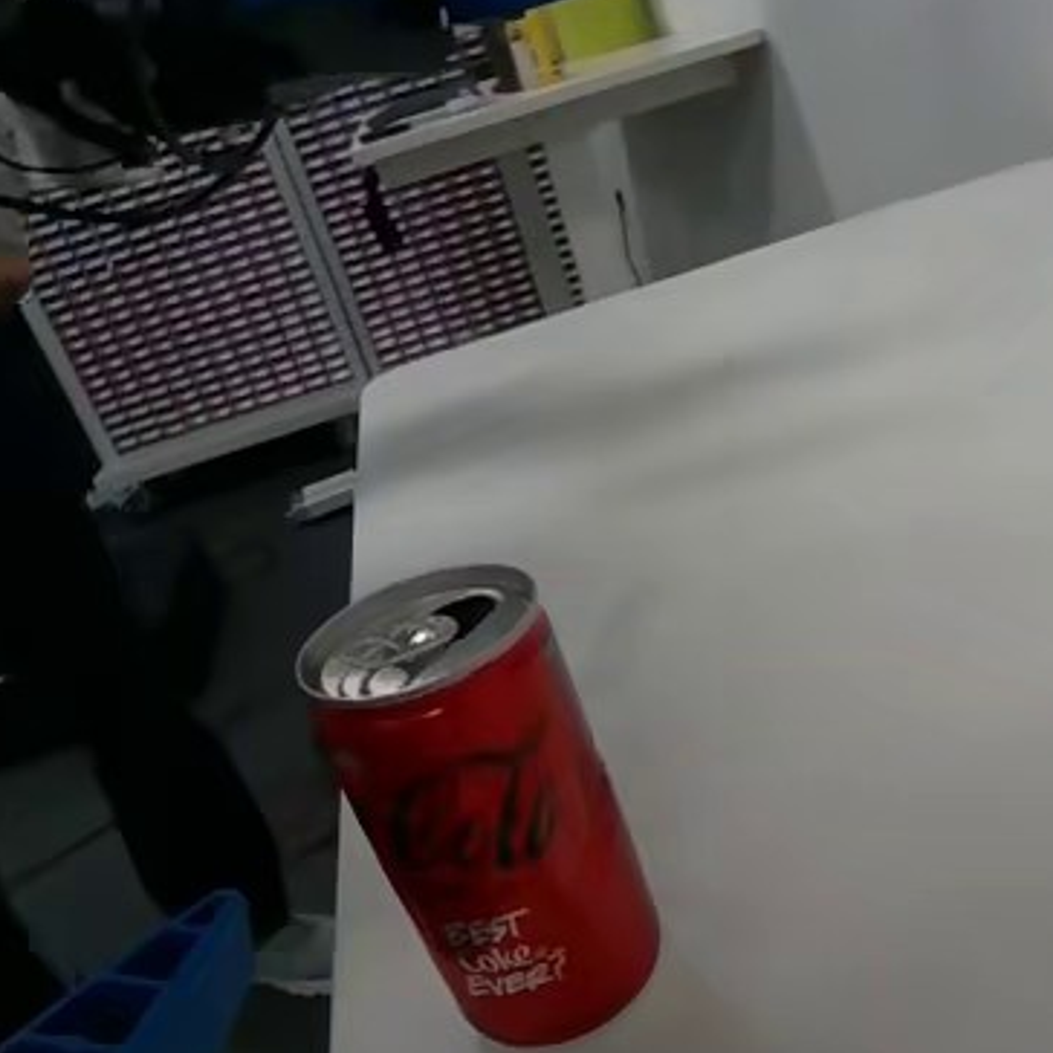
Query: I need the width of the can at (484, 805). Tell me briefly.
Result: The real width of the can at (484, 805) is roughly 0.051 m.
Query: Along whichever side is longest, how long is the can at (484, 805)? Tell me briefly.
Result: The object referred to as the can at (484, 805) is roughly 0.111 m long.
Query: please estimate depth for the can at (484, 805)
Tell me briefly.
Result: The can at (484, 805) is at a depth of 0.226 m.
